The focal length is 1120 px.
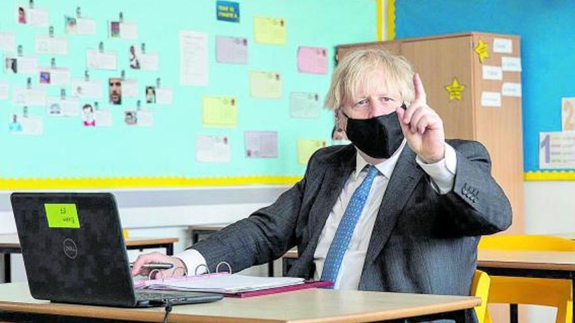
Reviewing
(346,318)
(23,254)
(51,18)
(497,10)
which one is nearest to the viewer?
(346,318)

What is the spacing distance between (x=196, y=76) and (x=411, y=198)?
3.39 meters

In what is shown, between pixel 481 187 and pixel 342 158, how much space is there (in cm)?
57

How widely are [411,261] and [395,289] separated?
0.25 feet

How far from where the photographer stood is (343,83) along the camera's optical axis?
9.50ft

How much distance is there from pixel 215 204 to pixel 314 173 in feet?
9.97

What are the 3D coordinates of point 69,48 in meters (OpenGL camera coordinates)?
(-1.06, 0.55, -5.47)

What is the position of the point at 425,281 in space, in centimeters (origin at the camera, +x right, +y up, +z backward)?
(33, -28, -266)

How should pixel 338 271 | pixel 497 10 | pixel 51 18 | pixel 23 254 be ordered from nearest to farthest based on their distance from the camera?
pixel 23 254, pixel 338 271, pixel 51 18, pixel 497 10

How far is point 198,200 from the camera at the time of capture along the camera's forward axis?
19.6ft

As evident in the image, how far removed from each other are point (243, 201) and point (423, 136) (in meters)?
3.79

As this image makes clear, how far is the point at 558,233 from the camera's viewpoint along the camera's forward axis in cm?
577

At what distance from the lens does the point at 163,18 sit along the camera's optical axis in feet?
19.2

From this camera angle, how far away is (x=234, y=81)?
6211mm

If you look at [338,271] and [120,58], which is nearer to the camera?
[338,271]

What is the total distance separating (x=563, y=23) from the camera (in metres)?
6.15

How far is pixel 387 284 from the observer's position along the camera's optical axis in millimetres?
2686

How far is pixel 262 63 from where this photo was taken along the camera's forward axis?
20.9ft

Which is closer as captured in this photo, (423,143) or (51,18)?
(423,143)

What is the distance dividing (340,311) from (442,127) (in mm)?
611

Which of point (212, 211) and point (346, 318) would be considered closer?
point (346, 318)

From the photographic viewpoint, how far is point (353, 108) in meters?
2.87

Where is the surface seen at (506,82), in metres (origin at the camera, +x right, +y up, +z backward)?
(1.22, 0.44, -6.27)
